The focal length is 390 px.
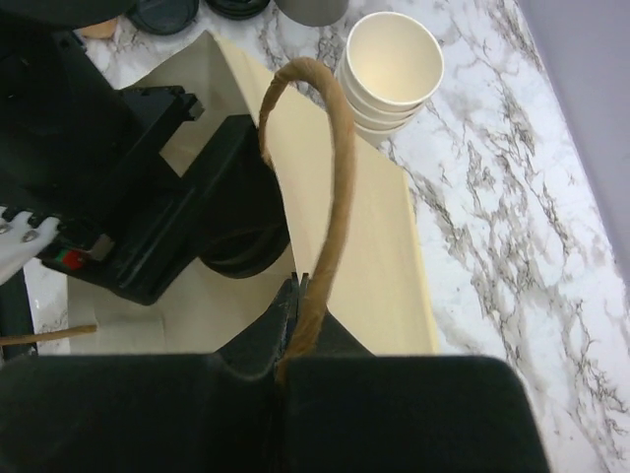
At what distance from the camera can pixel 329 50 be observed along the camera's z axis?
49.9cm

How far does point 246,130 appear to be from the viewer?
0.181 metres

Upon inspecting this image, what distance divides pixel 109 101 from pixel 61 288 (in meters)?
0.307

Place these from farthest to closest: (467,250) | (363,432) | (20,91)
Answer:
(467,250) → (20,91) → (363,432)

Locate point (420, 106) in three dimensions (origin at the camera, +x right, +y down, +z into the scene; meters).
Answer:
(0.092, -0.117, 0.343)

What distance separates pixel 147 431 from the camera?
3.0cm

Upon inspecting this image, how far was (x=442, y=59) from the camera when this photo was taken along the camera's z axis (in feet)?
1.095

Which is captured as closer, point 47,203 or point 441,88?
point 47,203

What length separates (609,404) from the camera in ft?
1.602

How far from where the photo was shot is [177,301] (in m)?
0.243

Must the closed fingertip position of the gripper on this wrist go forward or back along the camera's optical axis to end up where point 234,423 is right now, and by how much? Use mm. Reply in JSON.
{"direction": "back", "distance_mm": 105}

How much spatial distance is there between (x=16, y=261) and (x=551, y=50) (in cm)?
68.6

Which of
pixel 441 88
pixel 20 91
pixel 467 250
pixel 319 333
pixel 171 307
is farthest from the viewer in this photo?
pixel 441 88

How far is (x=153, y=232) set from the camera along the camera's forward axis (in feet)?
0.486

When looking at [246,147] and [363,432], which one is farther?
[246,147]

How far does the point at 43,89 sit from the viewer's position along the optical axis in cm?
12.9

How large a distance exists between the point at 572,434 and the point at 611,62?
0.471 metres

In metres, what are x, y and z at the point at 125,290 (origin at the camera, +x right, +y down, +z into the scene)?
(-0.068, 0.018, 0.137)

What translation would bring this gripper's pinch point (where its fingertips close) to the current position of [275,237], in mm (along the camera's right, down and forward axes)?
(-21, -20, 99)

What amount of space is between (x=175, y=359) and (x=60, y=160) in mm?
141

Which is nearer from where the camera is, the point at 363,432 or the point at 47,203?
the point at 363,432

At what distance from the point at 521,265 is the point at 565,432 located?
0.208 m

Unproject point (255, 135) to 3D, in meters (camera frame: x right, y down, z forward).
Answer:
(-0.030, -0.050, 0.188)

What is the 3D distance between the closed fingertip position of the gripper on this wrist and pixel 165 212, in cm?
6.2

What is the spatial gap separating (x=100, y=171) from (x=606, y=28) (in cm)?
61.4

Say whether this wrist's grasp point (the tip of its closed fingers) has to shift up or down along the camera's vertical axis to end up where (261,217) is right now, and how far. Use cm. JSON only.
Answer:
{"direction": "up", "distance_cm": 3.1}

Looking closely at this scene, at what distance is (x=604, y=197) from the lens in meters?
0.539
